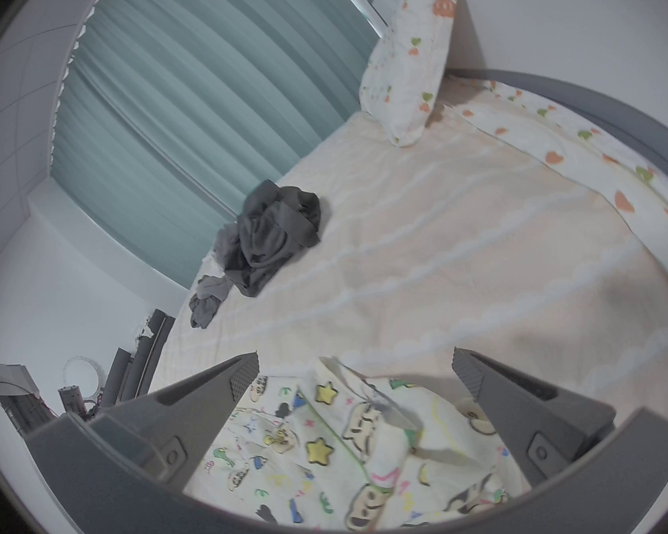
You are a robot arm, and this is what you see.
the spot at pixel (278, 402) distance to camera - 23.3 cm.
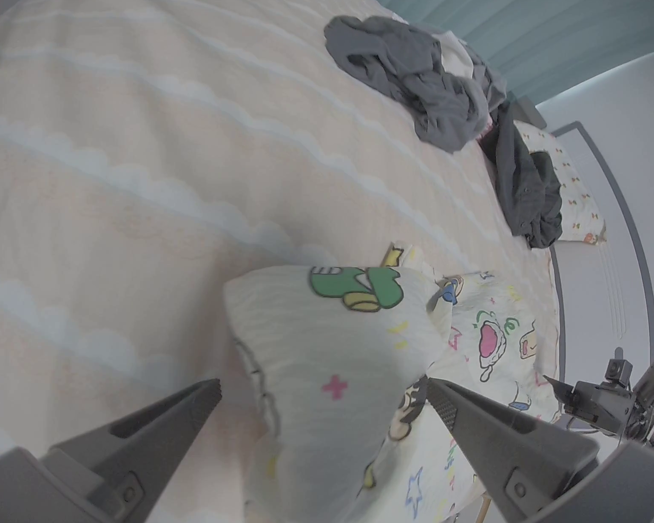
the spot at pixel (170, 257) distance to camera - 8.7 cm.
